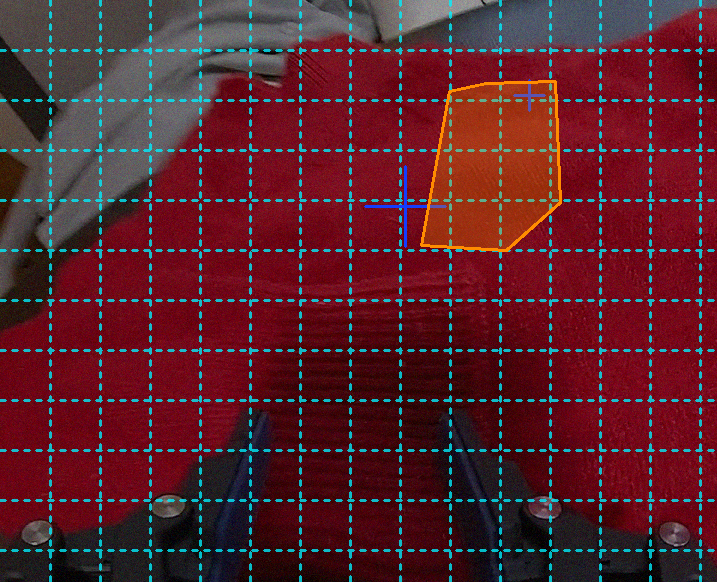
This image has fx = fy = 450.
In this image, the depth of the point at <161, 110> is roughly 524 millimeters.
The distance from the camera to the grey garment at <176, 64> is 528 millimeters.
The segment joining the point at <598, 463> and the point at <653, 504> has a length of 19 millimeters.
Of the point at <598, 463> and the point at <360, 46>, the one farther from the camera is the point at <360, 46>.
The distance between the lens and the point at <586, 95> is 147 millimeters.
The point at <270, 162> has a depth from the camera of 218 millimeters.
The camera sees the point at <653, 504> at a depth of 85 millimeters.
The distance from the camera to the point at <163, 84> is 532 millimeters.
